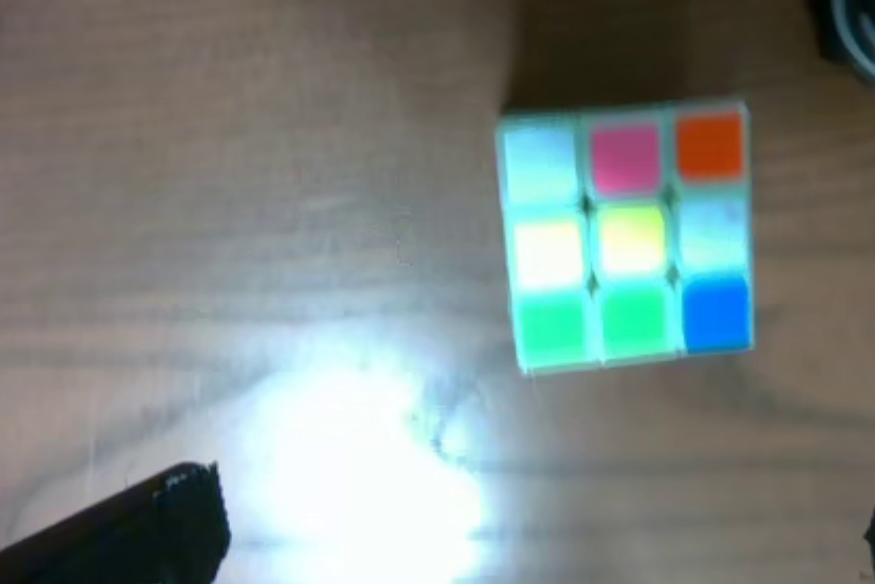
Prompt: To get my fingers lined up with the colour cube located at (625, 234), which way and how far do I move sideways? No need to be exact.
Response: 18 millimetres to the right

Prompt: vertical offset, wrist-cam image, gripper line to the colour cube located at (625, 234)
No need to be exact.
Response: 15 millimetres up

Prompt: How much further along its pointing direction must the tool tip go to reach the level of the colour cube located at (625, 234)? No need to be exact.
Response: roughly 72 millimetres

